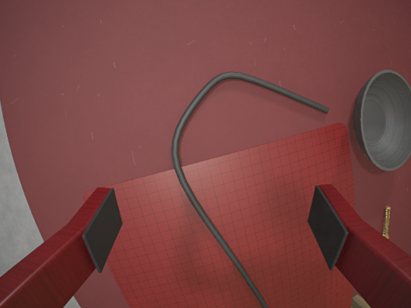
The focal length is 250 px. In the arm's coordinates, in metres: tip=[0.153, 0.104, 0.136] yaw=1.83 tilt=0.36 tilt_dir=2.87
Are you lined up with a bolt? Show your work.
Bolt: at (386, 222)
Spot straight below the gripper: (189, 163)
Gap right in the picture: about 0.260 m
Gap up in the picture: about -0.096 m
Picture right, in the arm's axes = (cos(yaw), sin(yaw)) = (cos(1.83), sin(1.83)) = (-0.256, 0.967)
Picture up, in the arm's axes = (-sin(yaw), cos(yaw)) = (-0.967, -0.256)
Move = gap right * picture right + gap up * picture up = 0.260 * (-0.256, 0.967) + (-0.096) * (-0.967, -0.256) = (0.026, 0.276) m
New position = tip + move = (0.153, 0.104) + (0.026, 0.276) = (0.179, 0.380) m
Distance to move = sqrt(0.026^2 + 0.276^2) = 0.277 m
Lined up (within 0.02 m)? 0.277 >= 0.02, so no
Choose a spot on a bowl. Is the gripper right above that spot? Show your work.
Bowl: at (386, 120)
Spot straight below the gripper: (189, 163)
Gap right in the picture: about 0.242 m
Gap up in the picture: about 0.041 m
Picture right, in the arm's axes = (cos(yaw), sin(yaw)) = (cos(1.83), sin(1.83)) = (-0.256, 0.967)
Picture up, in the arm's axes = (-sin(yaw), cos(yaw)) = (-0.967, -0.256)
Move = gap right * picture right + gap up * picture up = 0.242 * (-0.256, 0.967) + 0.041 * (-0.967, -0.256) = (-0.102, 0.224) m
New position = tip + move = (0.153, 0.104) + (-0.102, 0.224) = (0.051, 0.328) m
Distance to move = sqrt((-0.102)^2 + 0.224^2) = 0.246 m
Lined up (within 0.02 m)? 0.246 >= 0.02, so no
